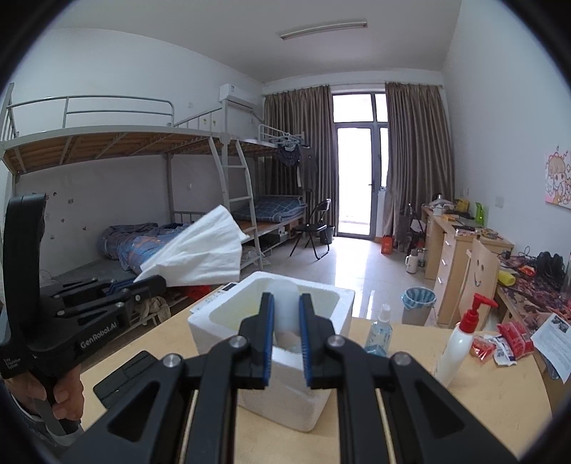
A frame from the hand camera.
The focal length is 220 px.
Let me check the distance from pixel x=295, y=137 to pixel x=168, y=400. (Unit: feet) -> 11.0
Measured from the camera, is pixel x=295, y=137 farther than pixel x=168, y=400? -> Yes.
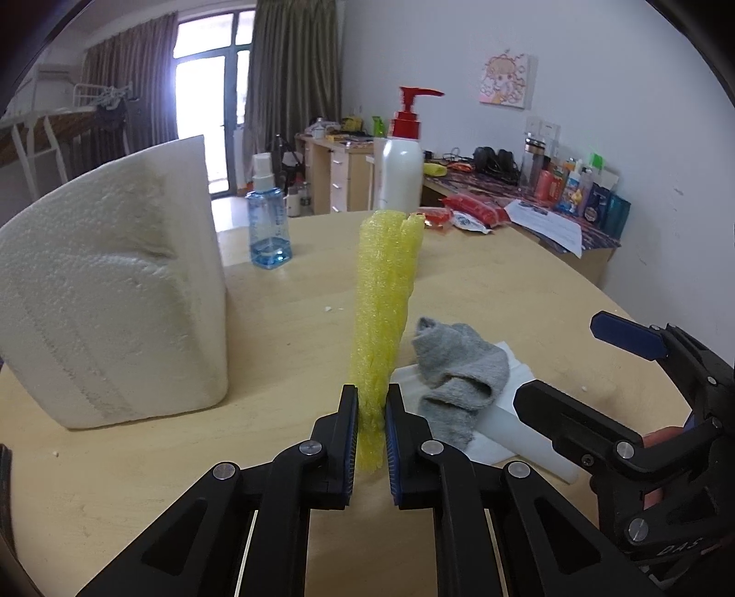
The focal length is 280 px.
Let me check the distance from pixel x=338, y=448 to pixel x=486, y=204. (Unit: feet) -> 1.7
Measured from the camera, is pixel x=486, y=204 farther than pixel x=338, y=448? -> Yes.
